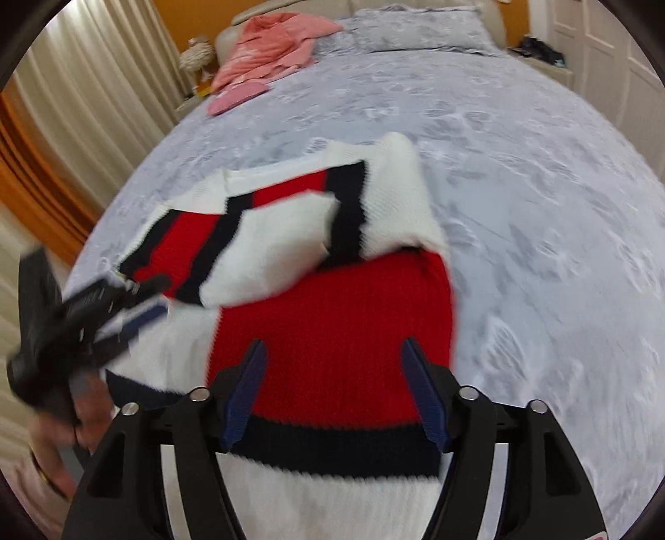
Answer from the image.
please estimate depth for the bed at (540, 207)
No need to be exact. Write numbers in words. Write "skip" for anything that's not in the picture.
twenty-three centimetres
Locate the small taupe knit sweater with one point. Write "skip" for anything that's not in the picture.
skip
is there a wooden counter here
nope
